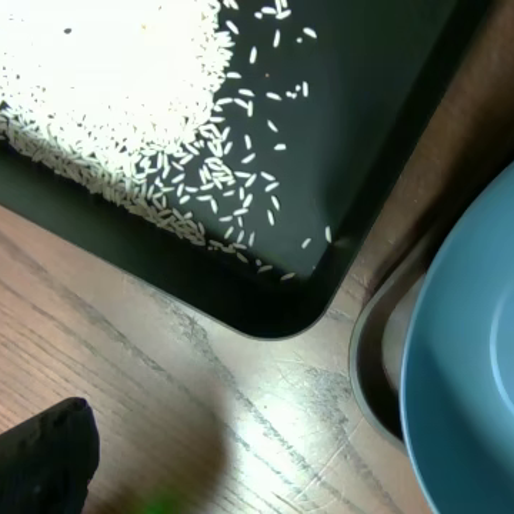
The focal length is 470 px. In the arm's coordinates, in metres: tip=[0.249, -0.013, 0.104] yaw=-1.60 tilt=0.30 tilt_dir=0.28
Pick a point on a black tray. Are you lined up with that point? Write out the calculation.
Black tray: pixel (379, 63)
Spot straight below the gripper: (324, 311)
Gap right in the picture ≈ 0.018 m
Gap up in the picture ≈ 0.095 m
Picture right, in the arm's axes = (cos(yaw), sin(yaw)) = (cos(-1.60), sin(-1.60)) = (-0.029, -1.000)
Picture up, in the arm's axes = (-sin(yaw), cos(yaw)) = (1.000, -0.029)
Move = gap right * picture right + gap up * picture up = 0.018 * (-0.029, -1.000) + 0.095 * (1.000, -0.029) = (0.094, -0.021) m
Goal = tip + move = (0.249, -0.013) + (0.094, -0.021) = (0.343, -0.034) m
Length of the move = sqrt(0.094^2 + (-0.021)^2) = 0.096 m
Lined up (within 0.02 m)? 0.096 >= 0.02, so no
